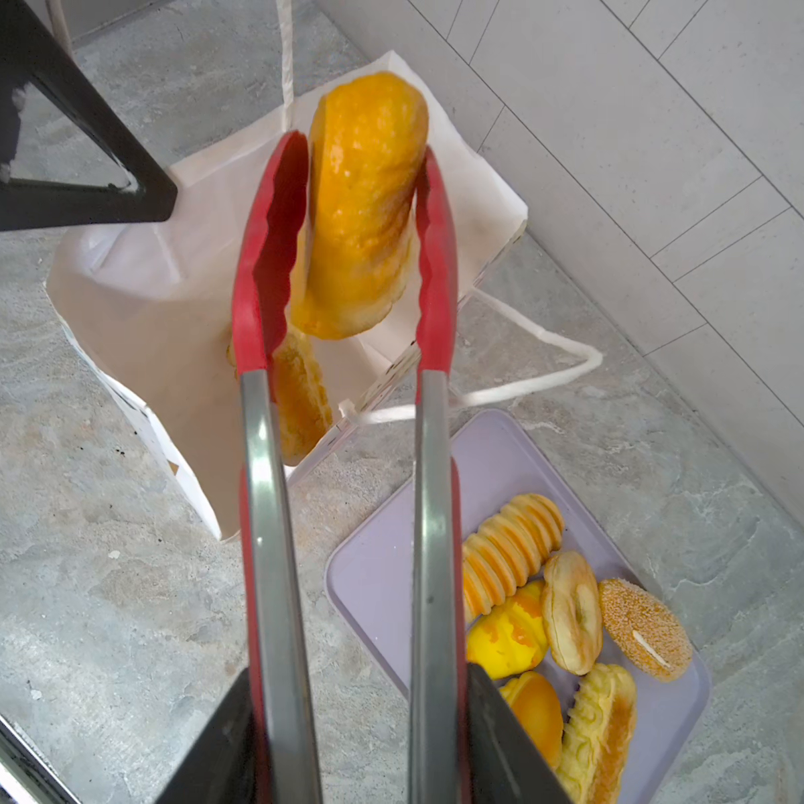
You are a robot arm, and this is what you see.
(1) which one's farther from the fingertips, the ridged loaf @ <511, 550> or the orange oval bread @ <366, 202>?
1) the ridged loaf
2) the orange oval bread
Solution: 1) the ridged loaf
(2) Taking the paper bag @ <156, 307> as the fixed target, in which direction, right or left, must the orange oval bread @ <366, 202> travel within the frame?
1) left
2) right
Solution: 1) left
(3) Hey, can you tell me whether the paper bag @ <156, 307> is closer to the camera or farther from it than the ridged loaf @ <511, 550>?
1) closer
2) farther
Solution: 1) closer
